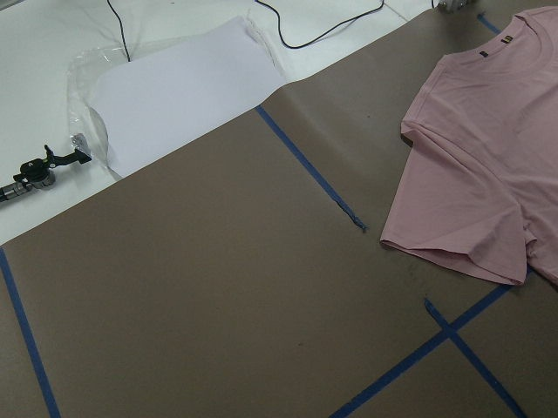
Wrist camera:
Distance of point (345, 273) from the lens?
Options: 90 cm | 14 cm | 49 cm | 26 cm
=> 49 cm
how much further back is point (400, 42) compared to point (260, 221)
Options: 7 cm | 13 cm
=> 13 cm
In terms of distance to the camera, which is greater: point (20, 232) or point (466, 326)?
Options: point (466, 326) | point (20, 232)
=> point (20, 232)
Estimate how far from the lens point (411, 317) is.
Options: 94 cm | 46 cm
=> 46 cm
How far are point (411, 317) and point (389, 44) from each other?
Options: 44 cm | 75 cm | 25 cm
=> 44 cm
Camera distance of point (389, 44)?
Options: 65 cm | 17 cm | 130 cm | 33 cm
=> 65 cm
How far do you reckon point (400, 42) is from point (260, 221)?
Options: 85 cm | 38 cm
=> 38 cm
